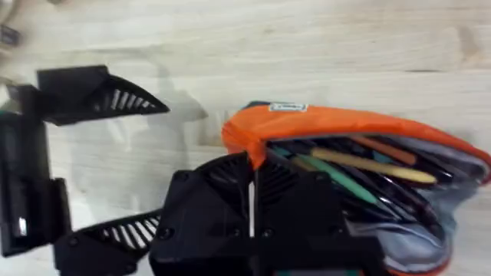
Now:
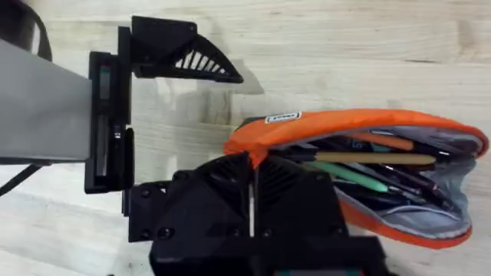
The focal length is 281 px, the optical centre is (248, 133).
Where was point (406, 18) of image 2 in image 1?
[403, 28]
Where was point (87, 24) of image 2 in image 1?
[82, 53]
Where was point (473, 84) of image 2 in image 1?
[480, 92]
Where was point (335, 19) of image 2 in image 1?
[329, 33]
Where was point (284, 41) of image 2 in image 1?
[278, 58]
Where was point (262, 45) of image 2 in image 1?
[257, 64]
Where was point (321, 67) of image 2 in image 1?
[318, 83]
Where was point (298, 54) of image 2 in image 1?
[294, 70]
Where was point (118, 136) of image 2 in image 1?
moved
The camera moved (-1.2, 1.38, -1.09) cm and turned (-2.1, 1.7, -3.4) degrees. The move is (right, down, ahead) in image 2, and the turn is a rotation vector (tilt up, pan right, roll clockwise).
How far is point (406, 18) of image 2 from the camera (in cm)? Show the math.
In image 1: (403, 28)
Lens distortion: small
Without the rotation = (403, 28) rotated by (2.1, -1.7, 3.4) degrees = (401, 27)
Parallax in y = 27 − 18 = 9 px, too small to triangulate
Depth ≈ 31.4 cm
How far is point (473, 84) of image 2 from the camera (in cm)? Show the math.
In image 1: (480, 92)
Lens distortion: small
Without the rotation = (480, 92) rotated by (2.1, -1.7, 3.4) degrees = (470, 96)
Parallax in y = 96 − 84 = 12 px
Pixels from centre = 96 − 133 = -37 px
Depth = (focal length × move down − pixels from centre × move ahead) ÷ parallax = (281 × 1.38 − (-37) × (-1.09)) ÷ 12 = (387.78 − 40.33) ÷ 12 = 347.45 ÷ 12 = 29.0 cm
